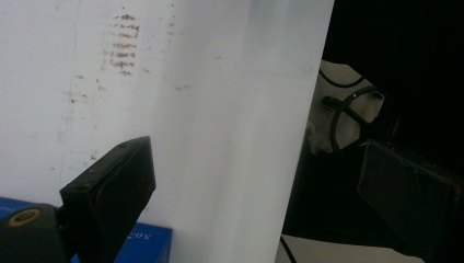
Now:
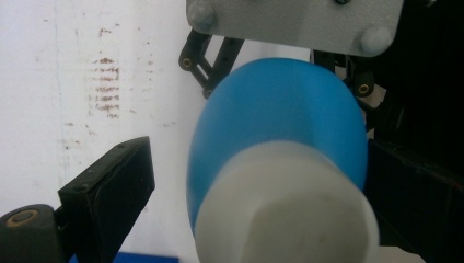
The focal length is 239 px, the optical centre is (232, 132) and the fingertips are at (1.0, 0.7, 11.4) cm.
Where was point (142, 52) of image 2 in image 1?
[165, 13]
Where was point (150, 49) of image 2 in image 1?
[173, 12]
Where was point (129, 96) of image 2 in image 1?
[145, 56]
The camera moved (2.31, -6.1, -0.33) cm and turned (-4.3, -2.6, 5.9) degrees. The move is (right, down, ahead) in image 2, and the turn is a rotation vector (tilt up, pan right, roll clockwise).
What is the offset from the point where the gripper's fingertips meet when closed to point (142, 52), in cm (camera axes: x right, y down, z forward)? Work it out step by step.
In image 1: (165, 13)
Lens distortion: small
Corrected for the turn = (165, 13) rotated by (4.3, 2.6, -5.9) degrees = (161, -1)
Disparity in y = -1 − 52 = -53 px
Pixels from centre = -1 − 132 = -133 px
Depth = (focal length × move down − pixels from centre × move ahead) / disparity = (239 × (-6.1) − (-133) × (-0.33)) / (-53) = (-1457.9 − 43.89) / (-53) = -1501.79 / (-53) = 28.3 cm
Right of the camera = (x − centre x) × depth / focal length = (142 − 232) × 28.3 / 239 = -10.7 cm
Down from the camera = (y − centre y) × depth / focal length = (52 − 132) × 28.3 / 239 = -9.5 cm
Offset = (right, down, depth) − fingertips = (-10.7, -9.5, 28.3) − (1.0, 0.7, 11.4) = (-11.7, -10.2, 16.9) cm
Is that point where the fingertips would close? no
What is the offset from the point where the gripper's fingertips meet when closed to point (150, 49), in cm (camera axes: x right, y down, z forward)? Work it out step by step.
In image 1: (173, 12)
Lens distortion: small
Corrected for the turn = (173, 12) rotated by (4.3, 2.6, -5.9) degrees = (169, -3)
Disparity in y = -3 − 49 = -52 px
Pixels from centre = -3 − 132 = -135 px
Depth = (focal length × move down − pixels from centre × move ahead) / disparity = (239 × (-6.1) − (-135) × (-0.33)) / (-52) = (-1457.9 − 44.55) / (-52) = -1502.45 / (-52) = 28.9 cm
Right of the camera = (x − centre x) × depth / focal length = (150 − 232) × 28.9 / 239 = -9.9 cm
Down from the camera = (y − centre y) × depth / focal length = (49 − 132) × 28.9 / 239 = -10.0 cm
Offset = (right, down, depth) − fingertips = (-9.9, -10.0, 28.9) − (1.0, 0.7, 11.4) = (-10.9, -10.7, 17.5) cm
Is that point where the fingertips would close? no
